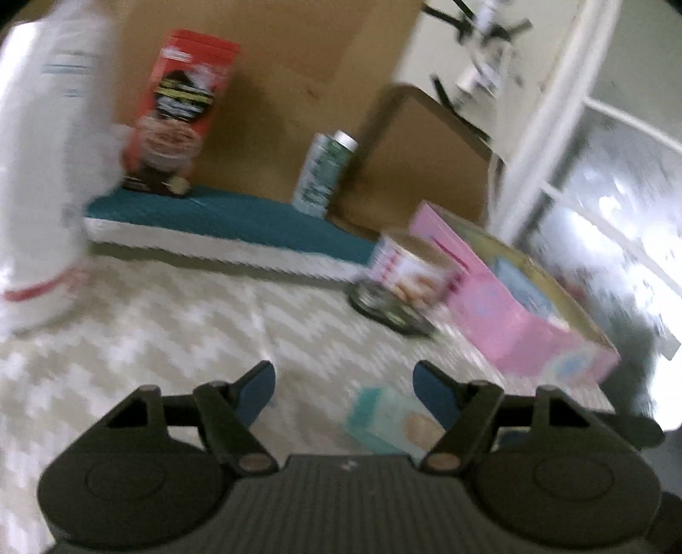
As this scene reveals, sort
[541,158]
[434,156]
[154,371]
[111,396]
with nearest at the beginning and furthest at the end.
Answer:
[111,396] < [154,371] < [434,156] < [541,158]

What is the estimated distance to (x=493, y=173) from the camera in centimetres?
61.2

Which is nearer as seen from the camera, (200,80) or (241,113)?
(200,80)

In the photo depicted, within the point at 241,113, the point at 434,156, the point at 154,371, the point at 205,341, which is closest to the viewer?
the point at 154,371

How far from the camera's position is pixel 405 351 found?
0.822 feet

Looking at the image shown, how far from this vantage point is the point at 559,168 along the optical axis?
23.94 inches

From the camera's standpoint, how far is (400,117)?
47.9 centimetres

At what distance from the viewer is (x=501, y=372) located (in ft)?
0.960

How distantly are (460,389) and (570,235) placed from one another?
69.4cm

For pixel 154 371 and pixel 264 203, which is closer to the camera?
pixel 154 371

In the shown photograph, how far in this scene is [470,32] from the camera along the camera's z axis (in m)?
0.420

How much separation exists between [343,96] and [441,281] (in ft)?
1.106

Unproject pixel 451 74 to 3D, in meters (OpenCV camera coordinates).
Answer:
(0.191, -0.410, 0.473)

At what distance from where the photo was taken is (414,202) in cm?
58.1

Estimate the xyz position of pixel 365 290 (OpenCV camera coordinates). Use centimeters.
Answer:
(1.4, -0.1, 28.6)

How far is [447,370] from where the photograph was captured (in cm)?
25.2

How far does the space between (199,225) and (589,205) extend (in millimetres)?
752

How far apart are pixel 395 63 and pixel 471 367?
471mm

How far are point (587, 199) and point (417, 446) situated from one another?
0.699 metres

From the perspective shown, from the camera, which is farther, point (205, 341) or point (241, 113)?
point (241, 113)

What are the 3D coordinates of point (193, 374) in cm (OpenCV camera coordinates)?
(-8.1, 4.2, 14.7)

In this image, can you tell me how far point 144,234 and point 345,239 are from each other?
258mm

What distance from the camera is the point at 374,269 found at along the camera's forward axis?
0.319m
